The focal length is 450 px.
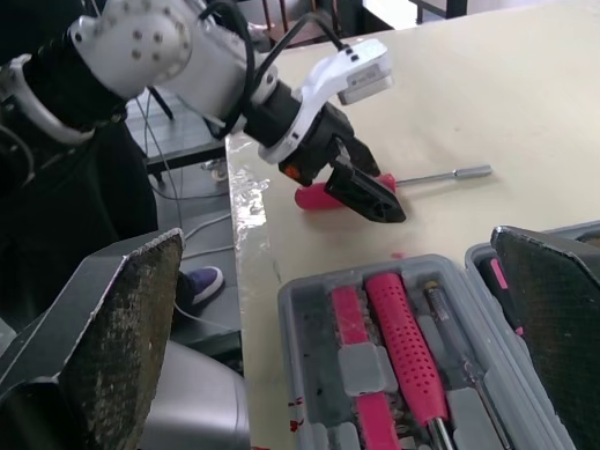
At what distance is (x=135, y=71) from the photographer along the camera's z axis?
0.915ft

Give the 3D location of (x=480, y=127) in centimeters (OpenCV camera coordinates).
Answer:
(18.2, -9.8, 45.3)

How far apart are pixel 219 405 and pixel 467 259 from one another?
258 millimetres

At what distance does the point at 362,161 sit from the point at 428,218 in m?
0.071

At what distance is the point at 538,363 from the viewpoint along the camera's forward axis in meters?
0.086

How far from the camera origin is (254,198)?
1.397ft

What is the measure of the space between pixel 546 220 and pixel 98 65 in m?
0.335

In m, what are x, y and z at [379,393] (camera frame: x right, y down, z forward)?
(0.043, 0.090, 0.242)

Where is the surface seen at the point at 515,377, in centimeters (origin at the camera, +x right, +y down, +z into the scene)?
(11.1, 7.9, 23.4)

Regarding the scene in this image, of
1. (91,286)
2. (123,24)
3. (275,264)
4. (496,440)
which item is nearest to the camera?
(91,286)

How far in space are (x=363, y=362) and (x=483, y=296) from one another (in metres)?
0.084

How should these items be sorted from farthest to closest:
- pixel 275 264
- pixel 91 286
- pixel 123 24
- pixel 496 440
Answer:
pixel 275 264
pixel 123 24
pixel 496 440
pixel 91 286

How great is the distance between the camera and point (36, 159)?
28.9cm

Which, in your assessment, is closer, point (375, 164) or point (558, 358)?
point (558, 358)

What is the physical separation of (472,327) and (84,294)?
24.0 cm

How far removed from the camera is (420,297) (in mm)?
293

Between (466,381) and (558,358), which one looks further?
(466,381)

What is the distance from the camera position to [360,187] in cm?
34.1

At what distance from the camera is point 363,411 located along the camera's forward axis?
0.775 ft

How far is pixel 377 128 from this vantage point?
0.480 meters

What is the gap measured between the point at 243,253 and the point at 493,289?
190mm

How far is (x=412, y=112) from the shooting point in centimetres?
49.5

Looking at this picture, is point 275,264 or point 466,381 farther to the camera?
point 275,264
